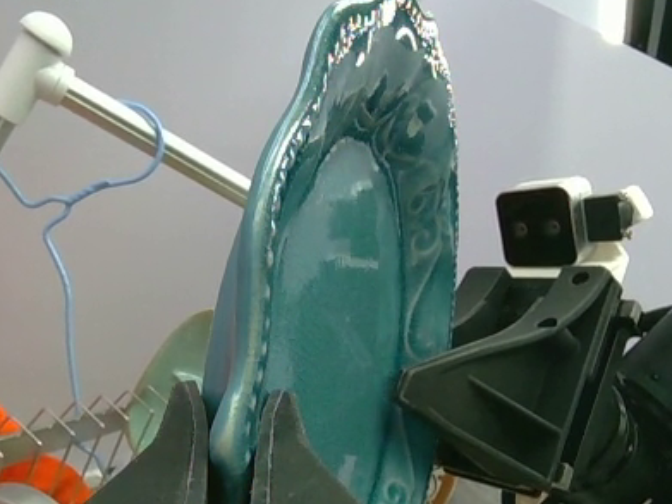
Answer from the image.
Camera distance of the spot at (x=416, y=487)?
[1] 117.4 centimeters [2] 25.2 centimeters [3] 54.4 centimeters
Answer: [2]
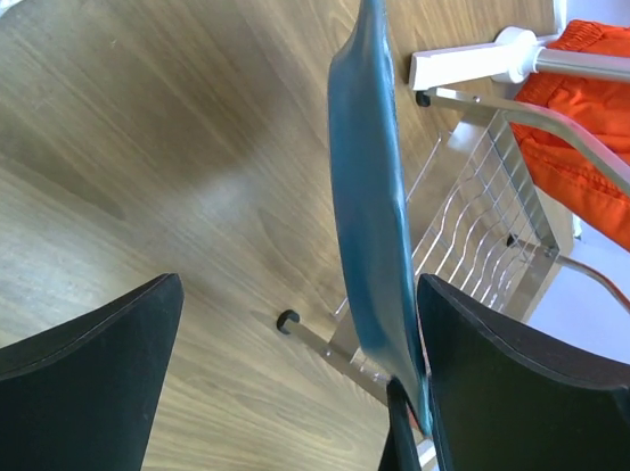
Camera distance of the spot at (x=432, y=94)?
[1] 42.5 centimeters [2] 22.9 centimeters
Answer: [1]
